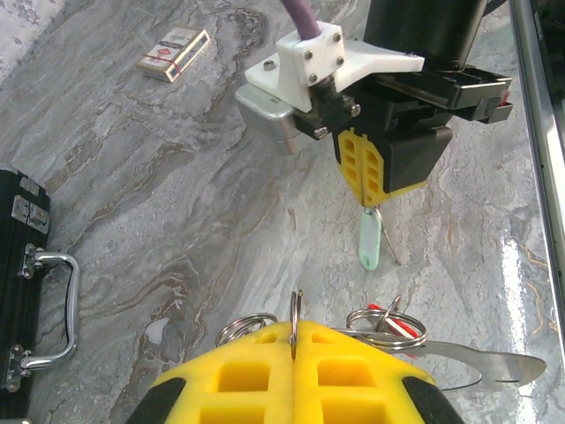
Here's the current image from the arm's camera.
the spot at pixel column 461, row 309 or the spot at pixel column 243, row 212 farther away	The spot at pixel column 243, row 212.
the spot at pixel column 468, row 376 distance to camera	22.4cm.
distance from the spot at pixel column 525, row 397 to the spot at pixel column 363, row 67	22.1cm.
